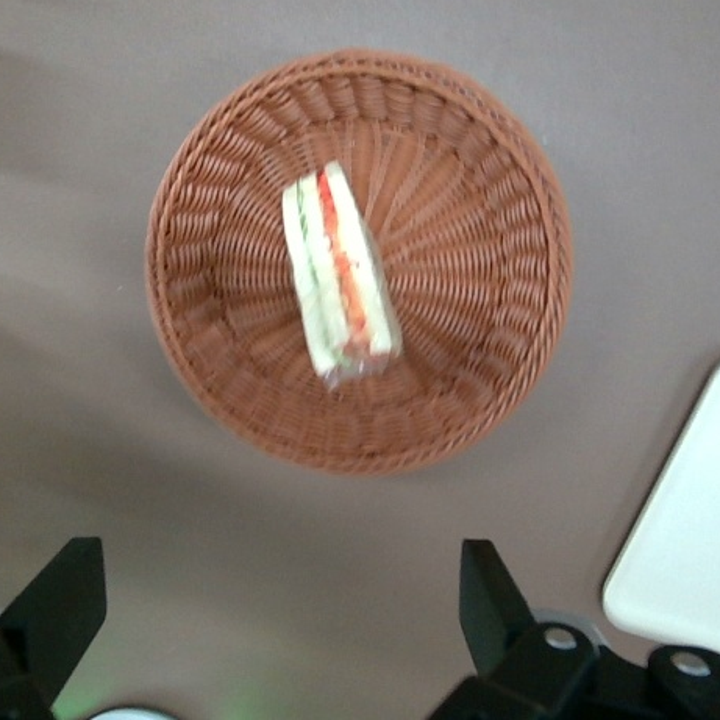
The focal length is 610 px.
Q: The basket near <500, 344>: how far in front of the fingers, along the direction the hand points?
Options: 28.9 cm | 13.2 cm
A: 28.9 cm
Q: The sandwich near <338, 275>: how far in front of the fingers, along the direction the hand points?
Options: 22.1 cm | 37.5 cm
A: 22.1 cm
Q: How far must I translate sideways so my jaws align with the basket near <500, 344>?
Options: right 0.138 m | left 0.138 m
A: right 0.138 m
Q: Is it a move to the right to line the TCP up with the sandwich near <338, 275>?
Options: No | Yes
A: Yes
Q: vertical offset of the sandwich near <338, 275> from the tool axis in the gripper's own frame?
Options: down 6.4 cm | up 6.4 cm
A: up 6.4 cm
